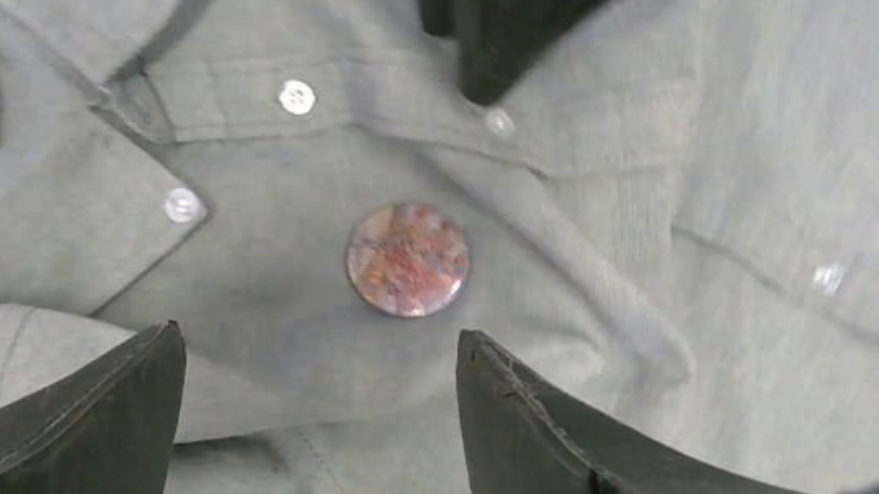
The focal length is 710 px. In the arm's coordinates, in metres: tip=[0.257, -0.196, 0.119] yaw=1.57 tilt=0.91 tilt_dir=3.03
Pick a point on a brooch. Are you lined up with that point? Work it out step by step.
Brooch: pixel (407, 259)
Spot straight below the gripper: (291, 316)
Offset right in the picture ≈ 0.039 m
Offset up in the picture ≈ 0.020 m
Picture right, in the arm's axes = (cos(yaw), sin(yaw)) = (cos(1.57), sin(1.57)) = (0.001, 1.000)
Picture up, in the arm's axes = (-sin(yaw), cos(yaw)) = (-1.000, 0.001)
Move = offset right × picture right + offset up × picture up = 0.039 × (0.001, 1.000) + 0.020 × (-1.000, 0.001) = (-0.020, 0.039) m
New position = tip + move = (0.257, -0.196) + (-0.020, 0.039) = (0.237, -0.157) m
Distance to move = √((-0.020)² + 0.039²) = 0.044 m
Lined up (within 0.02 m)? 0.044 ≥ 0.02, so no
